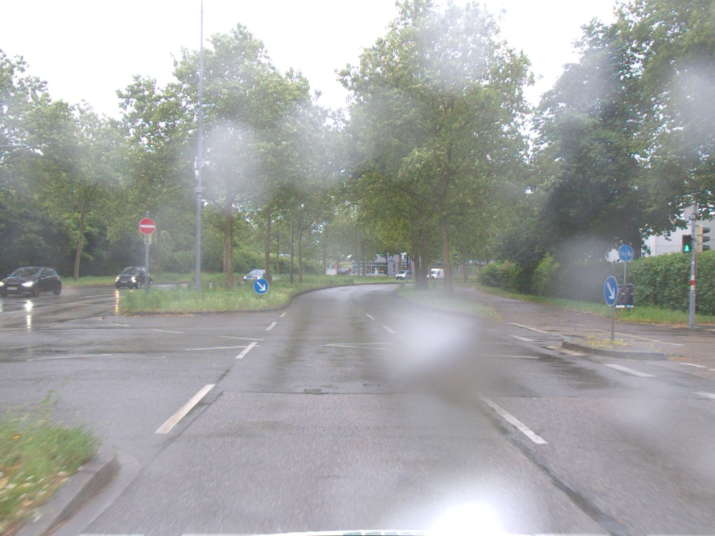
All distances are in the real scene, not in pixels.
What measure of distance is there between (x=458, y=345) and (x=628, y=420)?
7529 mm

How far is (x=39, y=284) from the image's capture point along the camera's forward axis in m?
36.4

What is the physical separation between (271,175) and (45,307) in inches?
577

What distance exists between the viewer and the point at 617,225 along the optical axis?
39424mm

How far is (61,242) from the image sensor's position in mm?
59474

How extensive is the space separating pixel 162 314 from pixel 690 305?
19817mm

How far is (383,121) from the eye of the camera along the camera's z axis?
33.1 m

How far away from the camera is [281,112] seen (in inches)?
1324

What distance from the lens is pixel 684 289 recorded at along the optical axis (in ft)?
92.4

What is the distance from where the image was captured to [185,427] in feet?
22.7

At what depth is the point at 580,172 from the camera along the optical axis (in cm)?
3722

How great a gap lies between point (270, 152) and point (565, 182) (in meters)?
15.3

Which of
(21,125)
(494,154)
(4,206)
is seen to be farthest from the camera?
(4,206)

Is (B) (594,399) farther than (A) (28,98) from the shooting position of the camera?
No

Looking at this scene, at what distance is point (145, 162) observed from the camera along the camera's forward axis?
1358 inches

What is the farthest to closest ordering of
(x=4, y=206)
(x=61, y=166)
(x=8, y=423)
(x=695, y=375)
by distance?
(x=4, y=206), (x=61, y=166), (x=695, y=375), (x=8, y=423)

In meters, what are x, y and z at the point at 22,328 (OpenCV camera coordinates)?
(-8.90, 1.53, 19.25)

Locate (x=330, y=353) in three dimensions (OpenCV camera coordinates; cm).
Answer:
(-49, 150, 1342)

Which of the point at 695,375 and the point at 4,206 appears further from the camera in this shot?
the point at 4,206

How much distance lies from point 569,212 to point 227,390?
31.3 metres

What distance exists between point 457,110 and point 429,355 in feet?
72.2

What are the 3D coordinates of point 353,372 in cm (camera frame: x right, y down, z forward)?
(-6, 148, 1073)

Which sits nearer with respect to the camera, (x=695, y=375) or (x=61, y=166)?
(x=695, y=375)
